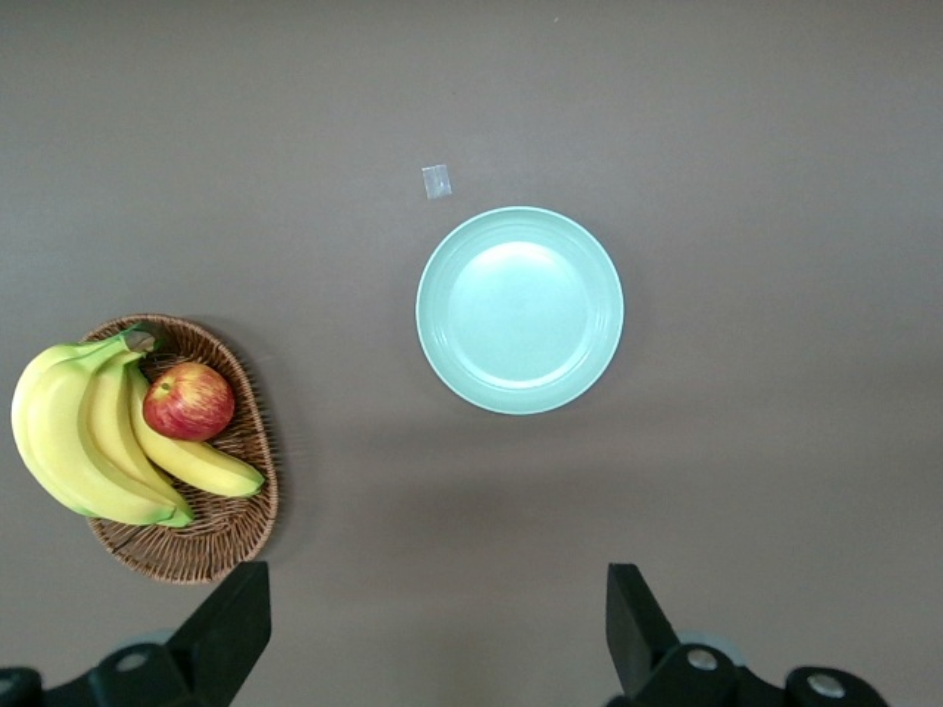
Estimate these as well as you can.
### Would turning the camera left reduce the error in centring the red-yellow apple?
yes

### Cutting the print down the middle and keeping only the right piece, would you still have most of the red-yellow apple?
no

